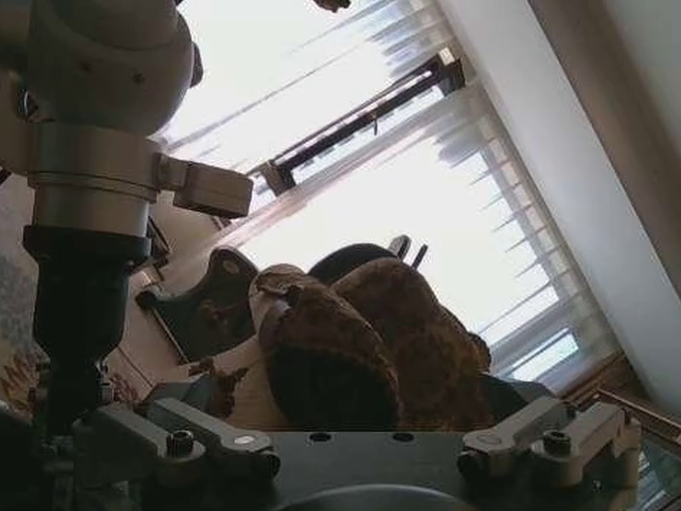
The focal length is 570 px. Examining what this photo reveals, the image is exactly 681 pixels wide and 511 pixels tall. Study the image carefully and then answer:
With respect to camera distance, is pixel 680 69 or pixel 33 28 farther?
pixel 680 69

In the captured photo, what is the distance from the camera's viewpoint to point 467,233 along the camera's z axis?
3.69m

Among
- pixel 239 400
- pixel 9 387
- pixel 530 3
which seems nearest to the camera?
pixel 239 400

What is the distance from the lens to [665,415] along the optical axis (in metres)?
3.19

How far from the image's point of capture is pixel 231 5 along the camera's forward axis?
10.838ft

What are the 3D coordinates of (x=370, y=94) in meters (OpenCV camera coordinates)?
(0.186, -1.004, 3.518)

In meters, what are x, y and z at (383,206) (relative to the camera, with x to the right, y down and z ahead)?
(0.270, -0.309, 3.586)

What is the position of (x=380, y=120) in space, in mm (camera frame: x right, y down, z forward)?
(250, -847, 3542)

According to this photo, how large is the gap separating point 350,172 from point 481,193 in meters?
0.88

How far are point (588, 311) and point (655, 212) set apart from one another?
1.21 m

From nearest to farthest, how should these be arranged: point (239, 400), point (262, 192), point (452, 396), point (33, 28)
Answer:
1. point (33, 28)
2. point (239, 400)
3. point (452, 396)
4. point (262, 192)

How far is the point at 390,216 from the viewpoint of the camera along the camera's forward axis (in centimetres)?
360.1

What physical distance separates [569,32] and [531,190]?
1.24 m

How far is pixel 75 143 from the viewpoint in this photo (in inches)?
11.32

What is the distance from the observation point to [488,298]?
12.318ft

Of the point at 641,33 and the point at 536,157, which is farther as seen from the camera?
the point at 536,157

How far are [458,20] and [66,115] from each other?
11.376 ft

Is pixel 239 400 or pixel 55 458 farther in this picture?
pixel 239 400

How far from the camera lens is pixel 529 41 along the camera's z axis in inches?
113.97

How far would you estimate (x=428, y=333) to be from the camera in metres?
1.65

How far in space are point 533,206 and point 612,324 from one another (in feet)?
3.08

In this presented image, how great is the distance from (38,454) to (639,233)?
10.357ft

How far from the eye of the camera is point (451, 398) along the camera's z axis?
5.478 feet
